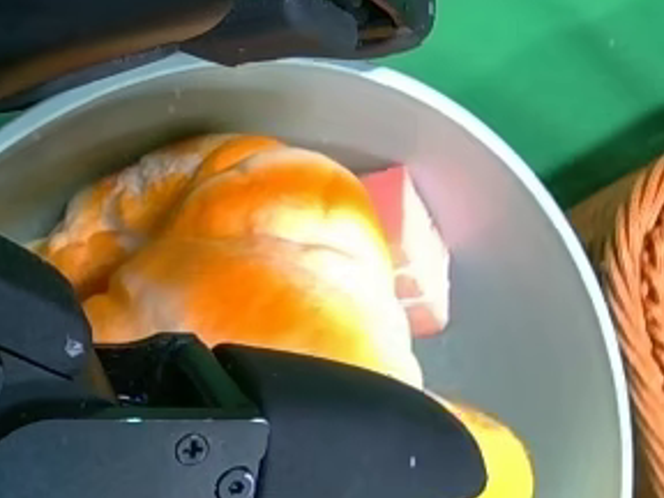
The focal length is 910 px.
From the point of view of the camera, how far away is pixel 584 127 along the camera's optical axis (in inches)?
14.21

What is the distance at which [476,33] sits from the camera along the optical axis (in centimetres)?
32.8

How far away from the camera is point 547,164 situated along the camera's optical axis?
0.35 m

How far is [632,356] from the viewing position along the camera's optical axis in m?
0.25

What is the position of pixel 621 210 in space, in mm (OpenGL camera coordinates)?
(78, 10, -252)

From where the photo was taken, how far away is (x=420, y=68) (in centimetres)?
31.6

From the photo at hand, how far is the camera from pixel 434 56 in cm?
31.9

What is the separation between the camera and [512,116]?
0.34 m

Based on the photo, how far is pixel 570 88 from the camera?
0.36 m

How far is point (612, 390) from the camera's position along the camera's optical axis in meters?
0.25
